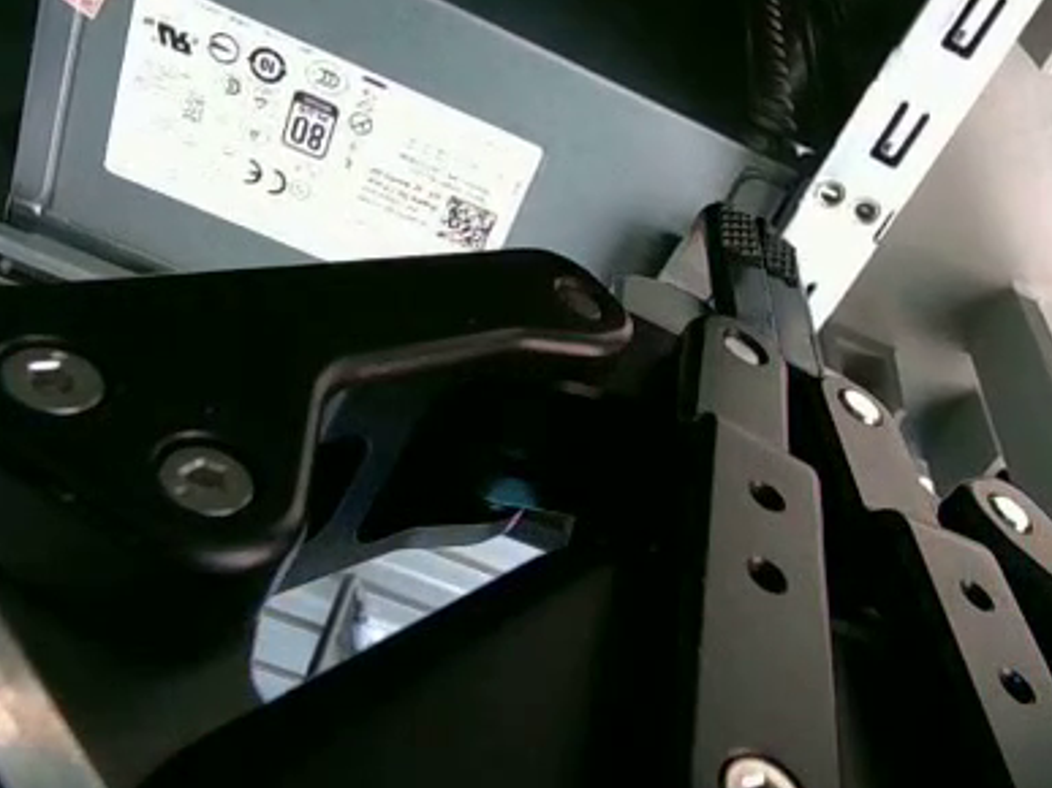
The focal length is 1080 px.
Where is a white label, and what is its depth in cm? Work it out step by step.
Pixel: (246, 123)
Endpoints: (124, 71), (506, 234)
Size in the image = √((506 - 124)² + (234 - 71)²) = 415 px
Actual size ≈ 7.7 cm
Distance = focal length × actual size / size in the image = 1080 × 7.7 / 415 = 20.0 cm
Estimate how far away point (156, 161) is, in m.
0.21
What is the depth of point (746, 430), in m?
0.11
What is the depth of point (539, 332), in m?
0.11
